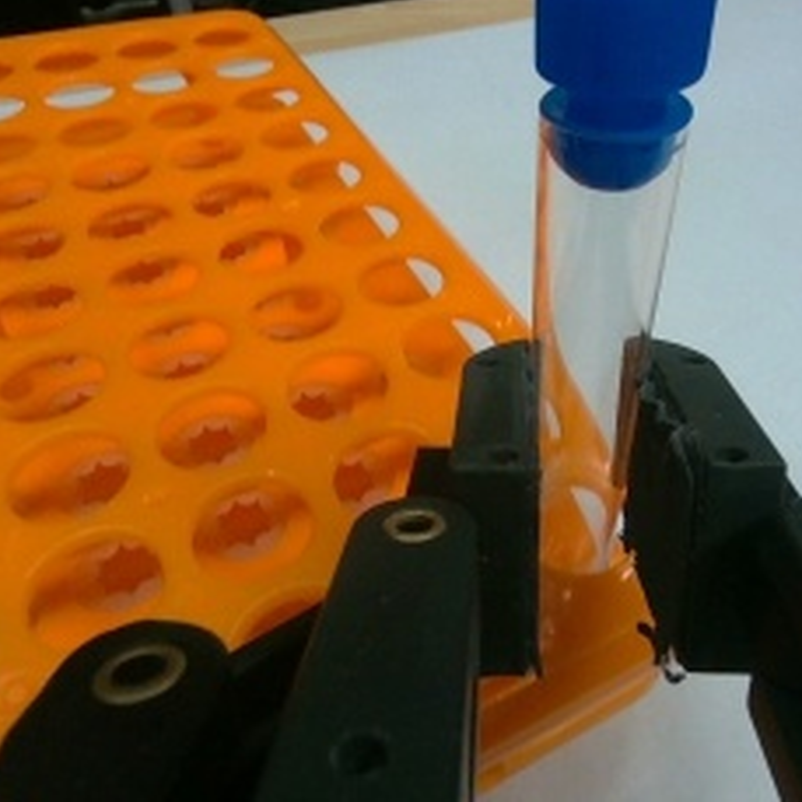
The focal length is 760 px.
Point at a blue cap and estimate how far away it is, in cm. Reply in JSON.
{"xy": [621, 8], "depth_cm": 5.4}
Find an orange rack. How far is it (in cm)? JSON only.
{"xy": [141, 313], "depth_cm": 14.8}
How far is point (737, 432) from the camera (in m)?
0.08
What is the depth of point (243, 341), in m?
0.14
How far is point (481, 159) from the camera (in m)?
0.29
